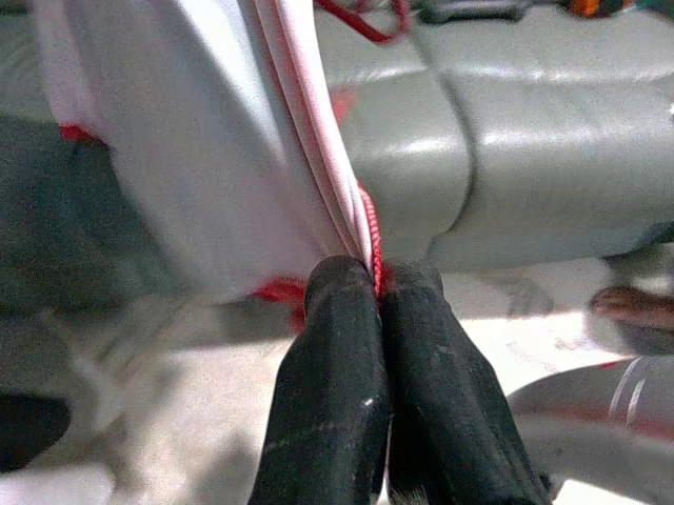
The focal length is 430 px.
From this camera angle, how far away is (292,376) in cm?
6.2

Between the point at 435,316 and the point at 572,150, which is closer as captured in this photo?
the point at 435,316

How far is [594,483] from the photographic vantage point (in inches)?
13.28

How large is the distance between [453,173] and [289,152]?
0.53 metres

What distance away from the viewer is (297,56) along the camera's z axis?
80 millimetres

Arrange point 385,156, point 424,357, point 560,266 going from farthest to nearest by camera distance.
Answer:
1. point 560,266
2. point 385,156
3. point 424,357

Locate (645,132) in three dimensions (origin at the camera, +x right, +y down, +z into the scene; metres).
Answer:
(0.454, -0.179, 0.639)

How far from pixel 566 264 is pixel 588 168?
385 mm

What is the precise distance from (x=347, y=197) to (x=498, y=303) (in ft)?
2.87

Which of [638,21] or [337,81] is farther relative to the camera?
[638,21]

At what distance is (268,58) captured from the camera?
7.7cm

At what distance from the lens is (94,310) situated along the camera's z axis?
0.83 meters

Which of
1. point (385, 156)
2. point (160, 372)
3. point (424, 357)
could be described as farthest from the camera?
point (160, 372)

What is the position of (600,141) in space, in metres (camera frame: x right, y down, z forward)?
(0.379, -0.161, 0.624)

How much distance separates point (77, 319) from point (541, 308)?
93.0 centimetres

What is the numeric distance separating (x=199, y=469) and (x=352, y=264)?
2.340 feet

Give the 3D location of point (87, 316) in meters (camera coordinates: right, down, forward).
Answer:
(-0.493, 0.126, 0.828)

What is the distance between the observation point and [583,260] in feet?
3.18

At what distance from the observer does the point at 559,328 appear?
2.849 ft

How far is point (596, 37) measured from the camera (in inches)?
30.97

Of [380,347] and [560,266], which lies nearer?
[380,347]

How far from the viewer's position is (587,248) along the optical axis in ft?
2.79

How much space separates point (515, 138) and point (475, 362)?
0.61 metres
